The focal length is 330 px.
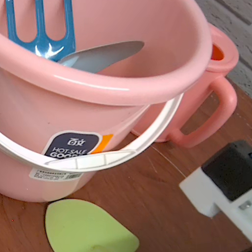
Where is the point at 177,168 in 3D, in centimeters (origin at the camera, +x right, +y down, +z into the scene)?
(5.9, 5.4, 47.6)

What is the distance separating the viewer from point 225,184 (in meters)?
0.261

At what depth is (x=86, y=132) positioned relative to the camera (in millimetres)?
248

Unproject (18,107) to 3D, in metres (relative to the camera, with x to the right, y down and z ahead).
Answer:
(-0.073, -0.013, 0.226)

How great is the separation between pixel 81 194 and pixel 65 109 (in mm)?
175

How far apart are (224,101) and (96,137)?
22.7 cm

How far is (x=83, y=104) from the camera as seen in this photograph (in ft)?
0.723

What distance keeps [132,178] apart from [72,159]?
0.174 metres

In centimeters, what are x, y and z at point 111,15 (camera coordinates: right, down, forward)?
(-2.0, -10.7, 38.0)

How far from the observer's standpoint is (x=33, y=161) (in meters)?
0.245

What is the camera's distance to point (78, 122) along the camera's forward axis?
23.6 centimetres

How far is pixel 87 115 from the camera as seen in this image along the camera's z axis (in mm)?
230

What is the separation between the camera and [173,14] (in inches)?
13.64

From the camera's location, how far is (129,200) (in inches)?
16.02

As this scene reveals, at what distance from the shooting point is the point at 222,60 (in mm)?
453
